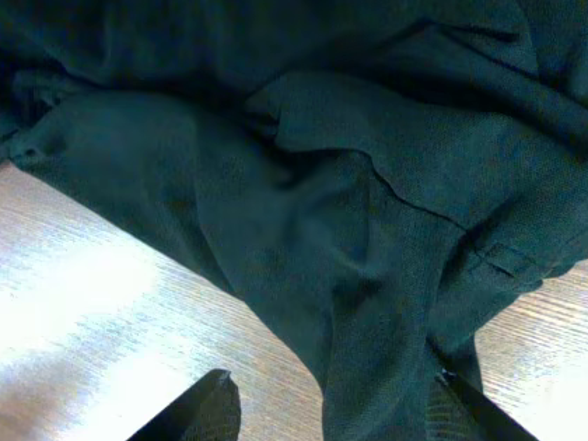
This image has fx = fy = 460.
From the end effector's own viewpoint, up or down to point at the garment at [370, 143]?
Answer:
Looks like up.
How far forward of the tool tip is the garment at [370, 143], along the tool axis, in cm?
Answer:
About 12.4 centimeters, forward only.
In order to align with the garment at [370, 143], should the arm translate left or right?
Answer:
Should be right.
